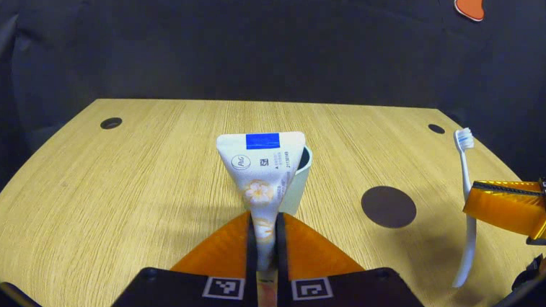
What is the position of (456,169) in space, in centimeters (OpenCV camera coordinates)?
(40.4, 6.1, 39.2)

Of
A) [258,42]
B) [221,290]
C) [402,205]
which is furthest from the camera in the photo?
[258,42]

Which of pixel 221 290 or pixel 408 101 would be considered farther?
pixel 408 101

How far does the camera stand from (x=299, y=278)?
7.8cm

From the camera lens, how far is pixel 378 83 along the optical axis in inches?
21.10

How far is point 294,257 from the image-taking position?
0.313ft

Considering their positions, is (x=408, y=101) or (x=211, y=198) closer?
(x=211, y=198)

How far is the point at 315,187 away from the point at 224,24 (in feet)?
1.408

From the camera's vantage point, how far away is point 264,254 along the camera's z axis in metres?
0.111

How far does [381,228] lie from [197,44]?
1.828 ft

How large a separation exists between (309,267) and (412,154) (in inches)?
17.17

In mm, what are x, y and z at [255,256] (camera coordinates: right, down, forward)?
(-7, 53, 94)

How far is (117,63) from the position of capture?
485 millimetres

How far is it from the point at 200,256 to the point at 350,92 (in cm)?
57.7

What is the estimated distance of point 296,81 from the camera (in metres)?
0.540

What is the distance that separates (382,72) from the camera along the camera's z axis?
51.0 cm

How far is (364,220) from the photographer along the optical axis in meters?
0.291

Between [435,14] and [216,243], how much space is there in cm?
65.1

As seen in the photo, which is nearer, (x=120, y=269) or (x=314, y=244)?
(x=314, y=244)

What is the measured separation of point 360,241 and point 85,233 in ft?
1.198

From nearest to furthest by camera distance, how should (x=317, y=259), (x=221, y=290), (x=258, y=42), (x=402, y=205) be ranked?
1. (x=221, y=290)
2. (x=317, y=259)
3. (x=402, y=205)
4. (x=258, y=42)

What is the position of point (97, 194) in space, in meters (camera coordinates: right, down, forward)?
(-0.275, 0.087, 0.285)

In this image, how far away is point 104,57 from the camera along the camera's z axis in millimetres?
467
